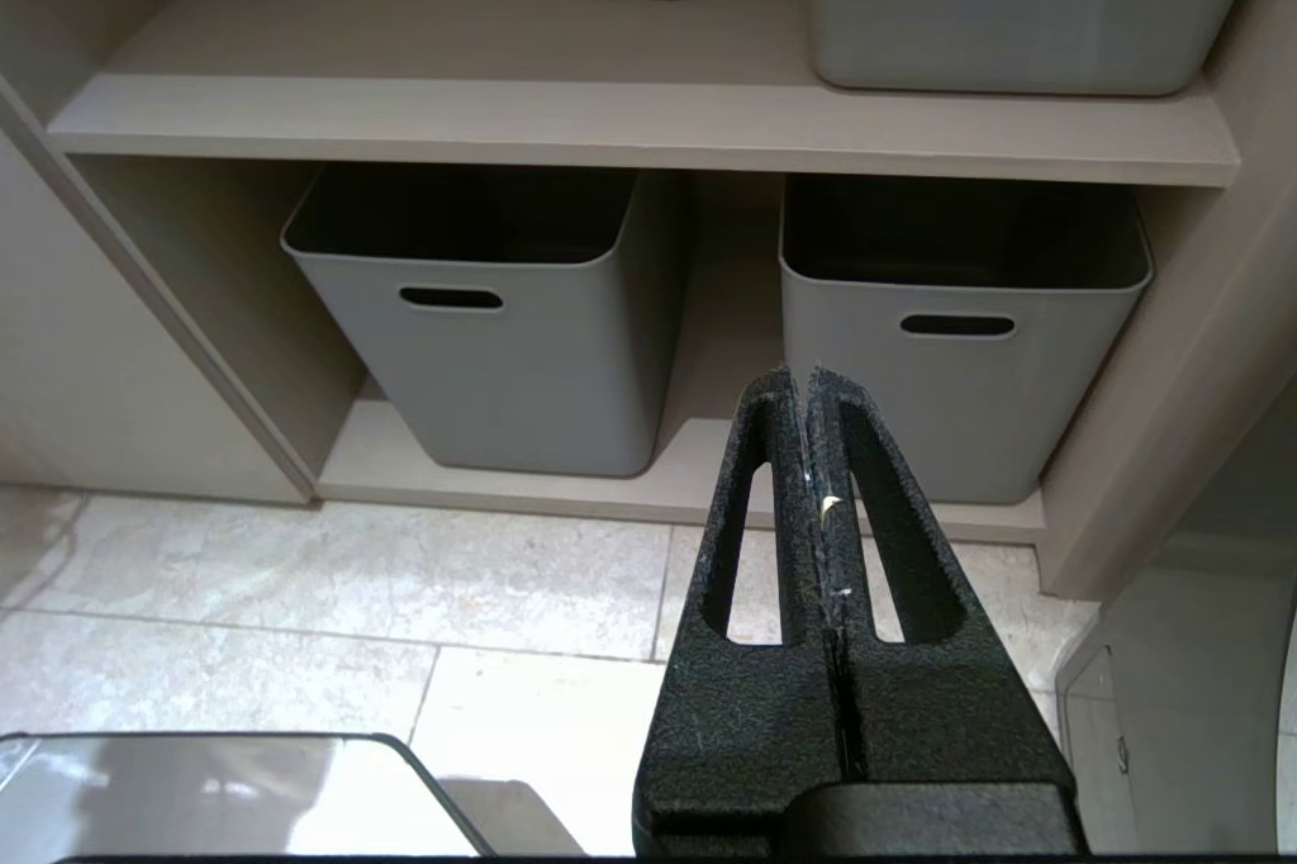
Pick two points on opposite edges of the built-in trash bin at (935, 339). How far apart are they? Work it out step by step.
Actual size ≈ 23.1 cm
Opposite edges: (784, 333), (1109, 346)
Size in pixels = √((1109 - 784)² + (346 - 333)²) = 325 px
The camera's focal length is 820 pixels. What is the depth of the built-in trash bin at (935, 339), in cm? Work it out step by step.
Distance from the camera = focal length × actual size / size in pixels = 820 × 23.1 / 325 = 58.3 cm
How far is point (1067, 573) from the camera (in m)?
0.730
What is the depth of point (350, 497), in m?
0.836
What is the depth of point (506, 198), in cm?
86.8
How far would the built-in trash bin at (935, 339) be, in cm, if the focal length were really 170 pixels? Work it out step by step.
Distance from the camera = focal length × actual size / size in pixels = 170 × 23.1 / 325 = 12.1 cm
